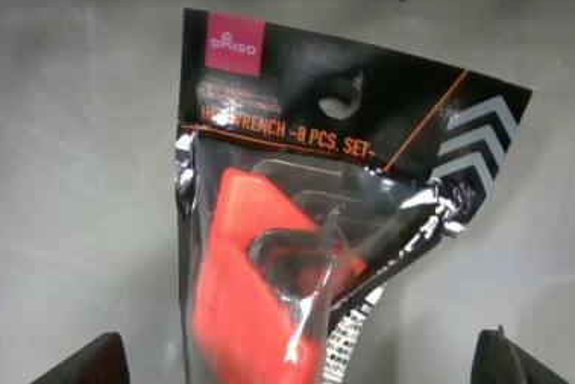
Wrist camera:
wrist-cam vertical offset from the tool axis to the packet at (x=343, y=135) (cm): 3.0 up
the packet at (x=343, y=135) left/right from fingers (cm): 1.1 to the right
forward distance from the jaw tips along the approach axis to the packet at (x=343, y=135) (cm): 4.2
